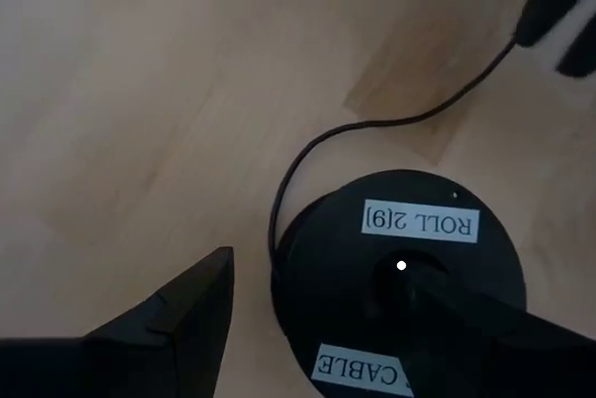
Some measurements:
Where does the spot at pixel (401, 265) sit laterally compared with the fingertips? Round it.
0.02 meters to the right
